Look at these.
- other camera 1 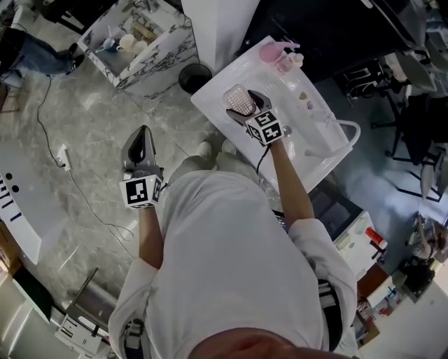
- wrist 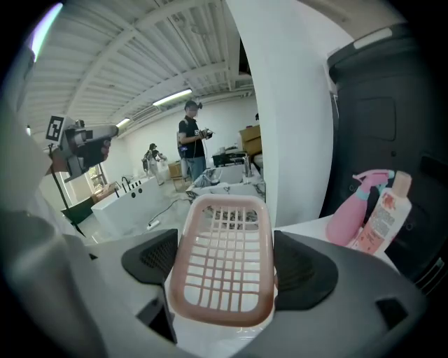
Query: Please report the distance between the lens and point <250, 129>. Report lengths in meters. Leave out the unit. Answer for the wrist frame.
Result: 1.56
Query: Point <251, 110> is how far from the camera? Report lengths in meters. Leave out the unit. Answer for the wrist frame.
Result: 3.32
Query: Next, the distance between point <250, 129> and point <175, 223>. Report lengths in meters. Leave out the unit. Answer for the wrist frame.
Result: 1.96
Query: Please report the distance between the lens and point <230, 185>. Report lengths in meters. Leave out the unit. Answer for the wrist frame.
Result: 0.56
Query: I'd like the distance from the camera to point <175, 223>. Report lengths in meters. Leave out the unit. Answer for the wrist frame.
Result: 1.61
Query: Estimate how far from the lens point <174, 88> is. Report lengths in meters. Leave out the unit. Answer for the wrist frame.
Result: 2.19
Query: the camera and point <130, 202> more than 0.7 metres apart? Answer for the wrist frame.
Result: yes
